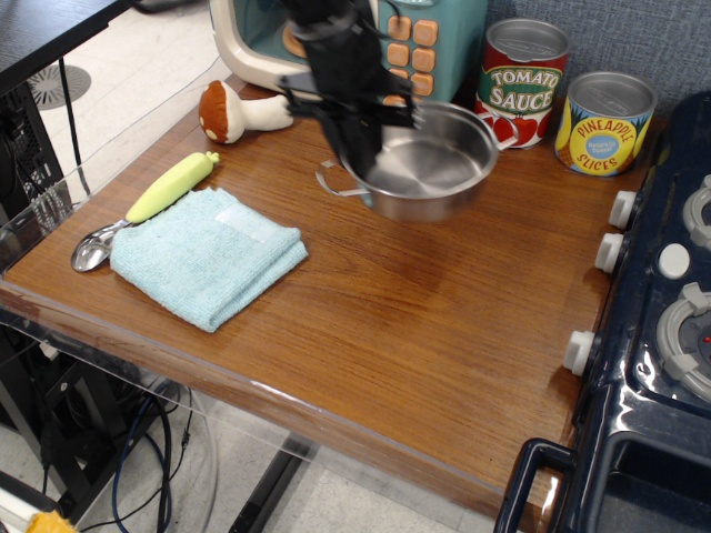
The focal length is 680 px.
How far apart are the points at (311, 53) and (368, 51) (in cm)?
3.9
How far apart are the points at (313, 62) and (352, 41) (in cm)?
2.7
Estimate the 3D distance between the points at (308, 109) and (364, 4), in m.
0.08
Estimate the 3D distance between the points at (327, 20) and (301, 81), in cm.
6.3
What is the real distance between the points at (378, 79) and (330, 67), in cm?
3.2
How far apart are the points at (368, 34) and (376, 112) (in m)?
0.05
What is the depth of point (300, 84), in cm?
44.7
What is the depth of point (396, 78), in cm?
42.1
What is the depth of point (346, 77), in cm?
41.6
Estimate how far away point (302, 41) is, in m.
0.40
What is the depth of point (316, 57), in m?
0.41
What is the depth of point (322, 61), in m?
0.41
